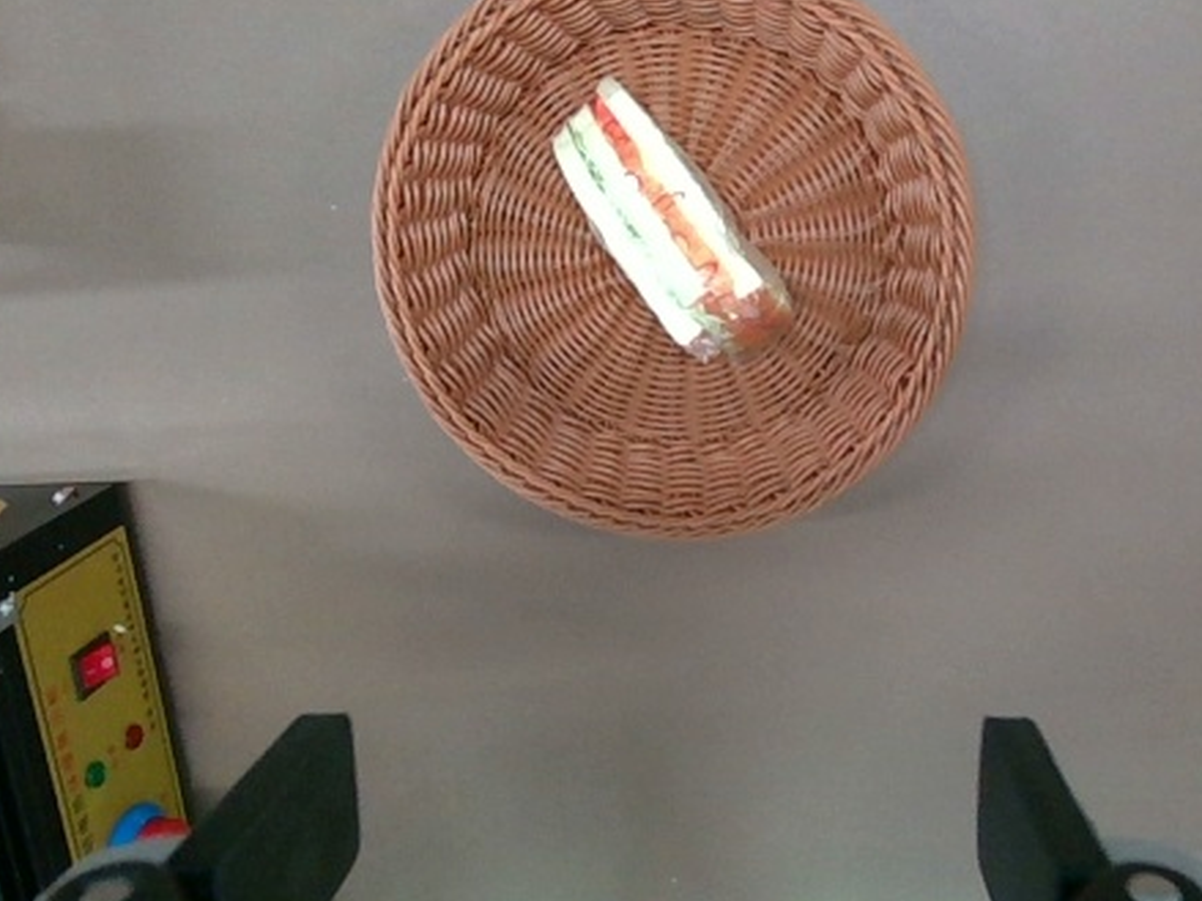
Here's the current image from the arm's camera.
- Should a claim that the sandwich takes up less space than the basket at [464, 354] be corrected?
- No.
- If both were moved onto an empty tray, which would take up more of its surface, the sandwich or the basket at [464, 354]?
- The basket.
